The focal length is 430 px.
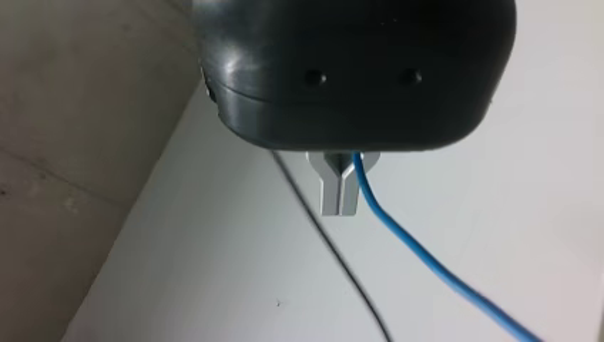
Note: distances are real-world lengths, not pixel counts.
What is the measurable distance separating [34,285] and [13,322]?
0.509 ft

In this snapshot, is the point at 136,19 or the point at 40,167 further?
the point at 136,19

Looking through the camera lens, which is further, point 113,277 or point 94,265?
point 94,265

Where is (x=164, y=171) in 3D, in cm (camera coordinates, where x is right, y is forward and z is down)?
(-58.2, 177.3, -5.2)

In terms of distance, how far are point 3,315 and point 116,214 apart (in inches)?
22.44

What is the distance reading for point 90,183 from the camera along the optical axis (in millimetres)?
1884

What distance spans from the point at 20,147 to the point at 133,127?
46.5 cm

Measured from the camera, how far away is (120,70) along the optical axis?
1.954m

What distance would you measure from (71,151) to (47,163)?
10.4 centimetres

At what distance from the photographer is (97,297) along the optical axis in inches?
66.59

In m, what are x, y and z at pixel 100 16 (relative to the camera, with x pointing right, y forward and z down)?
(-0.888, 1.869, -0.723)

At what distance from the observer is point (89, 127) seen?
186.6cm

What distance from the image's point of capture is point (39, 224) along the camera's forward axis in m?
1.746

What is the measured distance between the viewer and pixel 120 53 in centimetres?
194.9

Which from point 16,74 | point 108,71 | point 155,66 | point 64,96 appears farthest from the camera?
point 155,66

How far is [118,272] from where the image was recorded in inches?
65.06

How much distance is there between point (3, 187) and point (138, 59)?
790mm

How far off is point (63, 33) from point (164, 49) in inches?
18.07

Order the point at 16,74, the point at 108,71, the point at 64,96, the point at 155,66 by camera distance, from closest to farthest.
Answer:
1. the point at 16,74
2. the point at 64,96
3. the point at 108,71
4. the point at 155,66

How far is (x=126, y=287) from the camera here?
5.067 feet

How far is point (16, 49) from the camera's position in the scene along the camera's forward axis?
164.7 centimetres

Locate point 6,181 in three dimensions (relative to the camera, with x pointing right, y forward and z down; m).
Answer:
(-1.146, 1.653, -0.011)

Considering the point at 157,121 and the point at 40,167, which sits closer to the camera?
the point at 40,167
